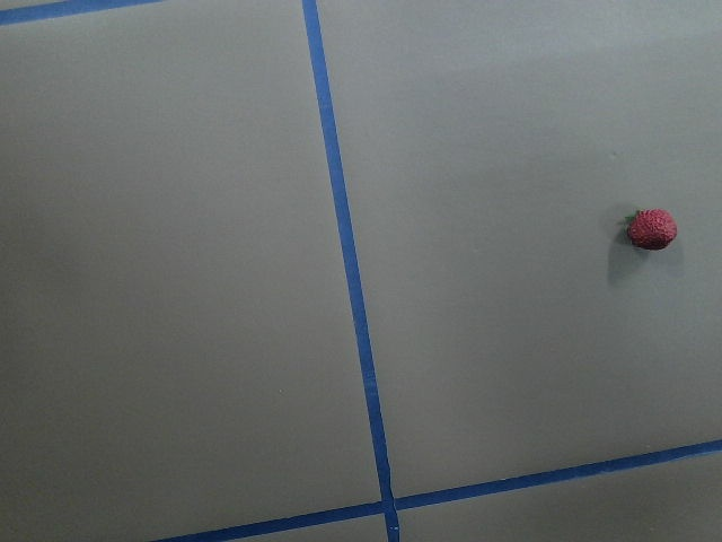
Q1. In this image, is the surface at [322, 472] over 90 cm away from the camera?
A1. No

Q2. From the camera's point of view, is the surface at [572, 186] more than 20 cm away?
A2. Yes

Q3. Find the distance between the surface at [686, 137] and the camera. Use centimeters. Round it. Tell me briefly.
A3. About 39 cm from the camera.

